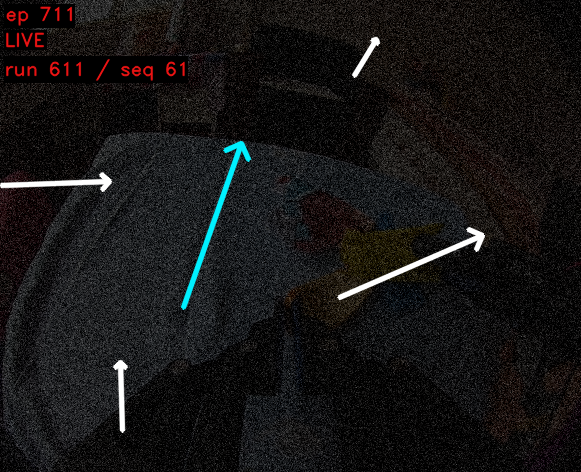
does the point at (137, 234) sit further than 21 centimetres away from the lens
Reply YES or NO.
NO.
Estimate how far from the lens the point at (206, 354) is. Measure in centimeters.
The point at (206, 354) sits about 11.3 centimetres away.
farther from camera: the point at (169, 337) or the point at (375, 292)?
The point at (375, 292) is more distant.
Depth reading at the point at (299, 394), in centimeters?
Close to 11.0 centimetres.
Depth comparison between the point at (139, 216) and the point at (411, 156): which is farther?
Looks like the point at (411, 156).
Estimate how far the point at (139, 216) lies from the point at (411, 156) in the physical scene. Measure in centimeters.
Best guess: 113.4 centimetres.
